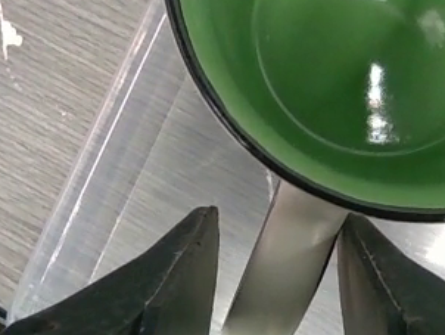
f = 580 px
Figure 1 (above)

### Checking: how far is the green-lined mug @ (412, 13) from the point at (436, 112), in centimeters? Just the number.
3.1

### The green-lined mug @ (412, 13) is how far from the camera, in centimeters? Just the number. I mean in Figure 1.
16.7

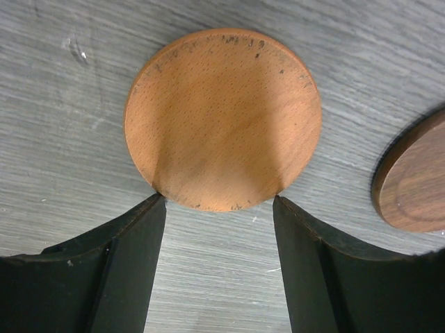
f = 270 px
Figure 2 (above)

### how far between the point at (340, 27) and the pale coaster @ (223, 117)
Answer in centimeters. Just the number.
5.9

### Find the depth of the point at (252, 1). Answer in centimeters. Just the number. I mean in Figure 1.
16.9

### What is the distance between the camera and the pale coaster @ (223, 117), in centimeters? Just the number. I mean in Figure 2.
11.3

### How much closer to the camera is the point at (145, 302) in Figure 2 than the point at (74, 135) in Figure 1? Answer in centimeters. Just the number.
12.1

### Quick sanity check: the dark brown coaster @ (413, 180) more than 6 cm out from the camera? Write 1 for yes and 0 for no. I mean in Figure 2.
1

